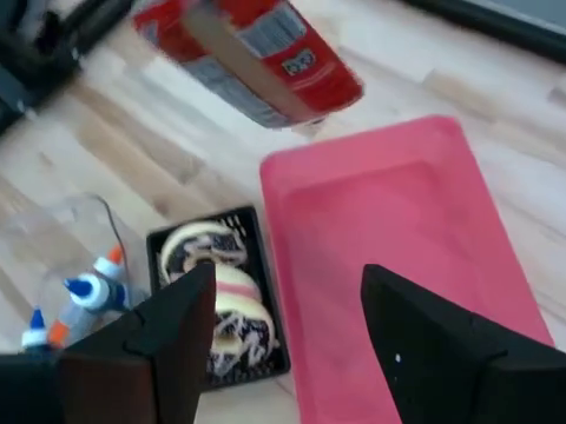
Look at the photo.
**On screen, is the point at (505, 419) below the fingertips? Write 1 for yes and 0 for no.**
1.

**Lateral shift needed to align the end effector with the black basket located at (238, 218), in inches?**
Estimate: 1.0 in left.

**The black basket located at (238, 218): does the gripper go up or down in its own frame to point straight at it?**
In the gripper frame, the vertical direction toward the black basket located at (238, 218) is down.

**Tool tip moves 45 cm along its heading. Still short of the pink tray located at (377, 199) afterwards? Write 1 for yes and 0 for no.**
0

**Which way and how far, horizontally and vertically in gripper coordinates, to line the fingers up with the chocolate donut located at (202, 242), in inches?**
To center the chocolate donut located at (202, 242) on the tool axis, the gripper moves 2.3 in left and 3.7 in down.

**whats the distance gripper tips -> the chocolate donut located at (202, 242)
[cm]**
Around 25.2 cm to the chocolate donut located at (202, 242).

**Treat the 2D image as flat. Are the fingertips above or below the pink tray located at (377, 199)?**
In the 2D image, the fingertips are below the pink tray located at (377, 199).

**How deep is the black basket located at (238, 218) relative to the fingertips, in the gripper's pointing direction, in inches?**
That'd be 9.9 in.

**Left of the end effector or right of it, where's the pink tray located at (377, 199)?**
Right, as far as I can tell.

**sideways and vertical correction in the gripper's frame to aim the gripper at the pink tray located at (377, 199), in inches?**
Aligning the claw with the pink tray located at (377, 199) in the gripper's own frame takes 4.7 in right and 2.8 in down.

